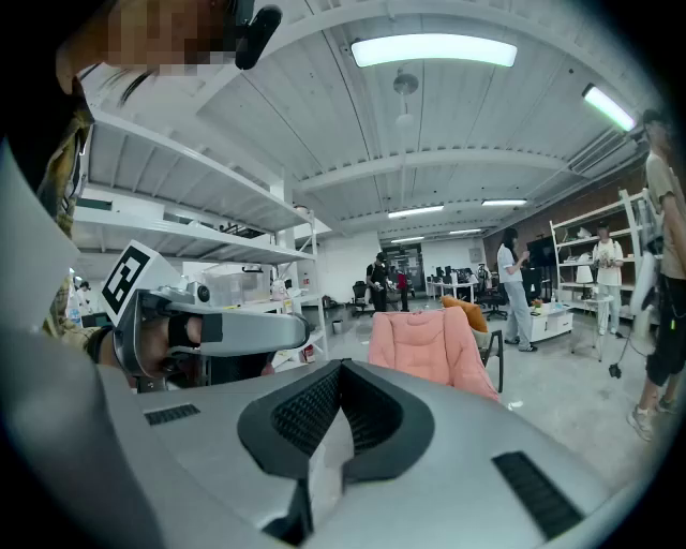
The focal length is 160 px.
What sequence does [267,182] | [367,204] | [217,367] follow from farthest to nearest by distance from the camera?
[367,204]
[267,182]
[217,367]

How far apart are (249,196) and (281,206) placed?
0.30 metres

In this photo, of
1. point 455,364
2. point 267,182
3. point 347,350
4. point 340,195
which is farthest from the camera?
point 340,195

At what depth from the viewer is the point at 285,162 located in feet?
6.54

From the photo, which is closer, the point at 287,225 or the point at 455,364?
the point at 455,364

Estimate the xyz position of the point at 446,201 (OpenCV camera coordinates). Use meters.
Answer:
(2.633, -1.977, 3.501)

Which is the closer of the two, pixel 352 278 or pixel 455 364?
pixel 455 364

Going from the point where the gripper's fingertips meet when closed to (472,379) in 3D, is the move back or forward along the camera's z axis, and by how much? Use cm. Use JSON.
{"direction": "forward", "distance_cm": 46.5}

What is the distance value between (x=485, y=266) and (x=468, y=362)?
15.698 feet

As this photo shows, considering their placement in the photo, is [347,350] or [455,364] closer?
[455,364]

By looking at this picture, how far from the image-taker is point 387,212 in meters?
4.05

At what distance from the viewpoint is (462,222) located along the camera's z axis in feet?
15.11

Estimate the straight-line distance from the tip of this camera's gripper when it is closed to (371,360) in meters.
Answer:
0.91

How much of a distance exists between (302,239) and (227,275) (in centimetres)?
433.9

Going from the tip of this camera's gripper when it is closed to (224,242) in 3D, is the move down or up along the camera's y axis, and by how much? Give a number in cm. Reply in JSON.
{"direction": "up", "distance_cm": 25.9}

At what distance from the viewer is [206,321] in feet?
0.29

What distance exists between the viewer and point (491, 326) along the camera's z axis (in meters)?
2.39

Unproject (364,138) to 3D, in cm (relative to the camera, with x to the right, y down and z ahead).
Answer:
(27.8, -180.6, 170.4)

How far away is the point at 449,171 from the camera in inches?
91.03

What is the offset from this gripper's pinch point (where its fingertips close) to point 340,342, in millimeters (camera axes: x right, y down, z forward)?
(-54, 1195, 2900)

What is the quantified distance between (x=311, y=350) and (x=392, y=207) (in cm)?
373.6

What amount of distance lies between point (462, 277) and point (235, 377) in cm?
499.3

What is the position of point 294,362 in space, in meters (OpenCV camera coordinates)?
(-0.613, 1.057, 1.837)

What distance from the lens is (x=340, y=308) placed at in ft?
17.37

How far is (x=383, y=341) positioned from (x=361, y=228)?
443.2 cm

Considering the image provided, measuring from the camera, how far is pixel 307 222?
177.5cm

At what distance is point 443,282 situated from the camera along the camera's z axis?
15.180 ft
